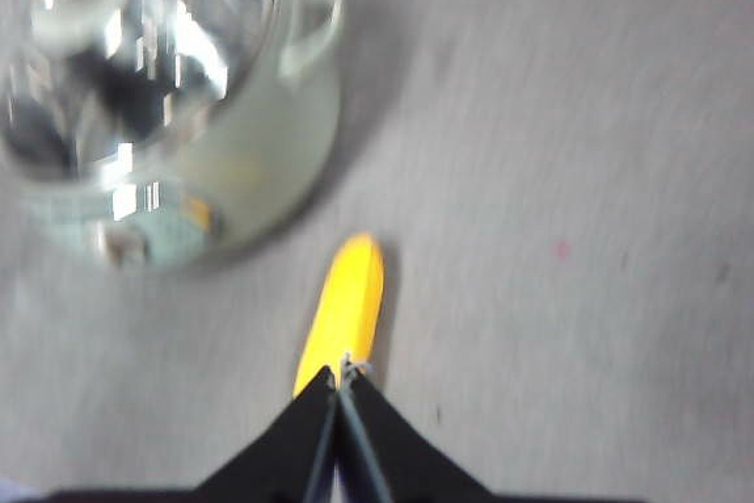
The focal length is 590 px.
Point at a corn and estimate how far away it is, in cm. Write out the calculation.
Pixel: (345, 307)
Opposite edges: (316, 310), (376, 330)
Apparent size = √((376 − 316)² + (330 − 310)²) = 63 px
Real size ≈ 4.0 cm
Distance from the camera = focal length × real size / apparent size = 590 × 4.0 / 63 = 37.5 cm
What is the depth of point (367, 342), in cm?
37.3
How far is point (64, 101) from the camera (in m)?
0.467
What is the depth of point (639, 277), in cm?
35.6
